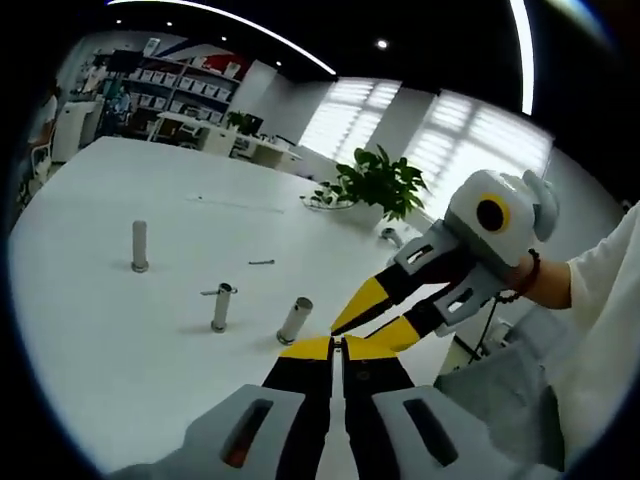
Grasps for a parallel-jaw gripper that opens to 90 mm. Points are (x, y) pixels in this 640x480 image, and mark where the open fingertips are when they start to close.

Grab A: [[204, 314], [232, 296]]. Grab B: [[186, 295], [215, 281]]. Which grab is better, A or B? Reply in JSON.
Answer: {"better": "A", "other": "misses"}

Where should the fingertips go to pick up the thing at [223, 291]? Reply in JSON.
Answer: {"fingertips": [[182, 299], [254, 310]]}

